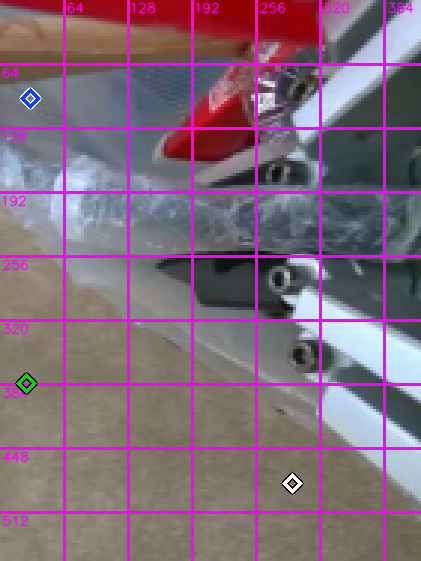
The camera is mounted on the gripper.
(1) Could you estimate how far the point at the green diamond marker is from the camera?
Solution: ~65.7 centimetres
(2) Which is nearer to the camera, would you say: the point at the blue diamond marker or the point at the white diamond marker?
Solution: The point at the blue diamond marker
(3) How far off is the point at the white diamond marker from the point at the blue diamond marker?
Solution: ~42.5 centimetres
